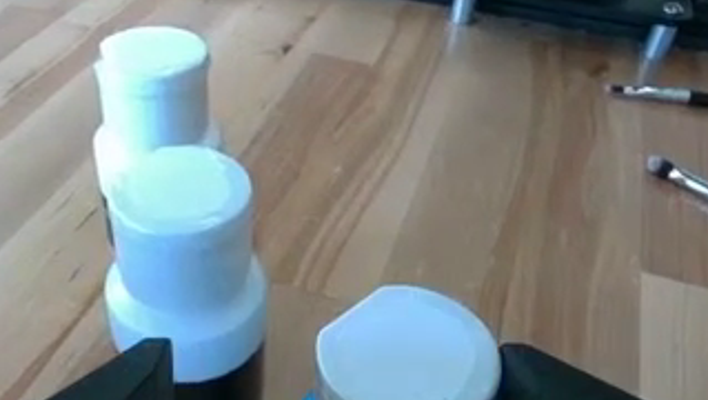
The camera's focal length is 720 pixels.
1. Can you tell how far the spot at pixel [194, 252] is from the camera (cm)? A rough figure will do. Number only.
13
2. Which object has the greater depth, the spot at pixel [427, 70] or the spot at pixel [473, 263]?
spot at pixel [427, 70]
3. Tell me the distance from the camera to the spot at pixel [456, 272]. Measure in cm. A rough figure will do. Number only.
27
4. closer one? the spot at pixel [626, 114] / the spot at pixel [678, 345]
spot at pixel [678, 345]
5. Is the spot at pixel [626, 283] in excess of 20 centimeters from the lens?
Yes
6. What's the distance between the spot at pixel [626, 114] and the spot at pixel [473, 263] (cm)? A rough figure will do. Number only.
14
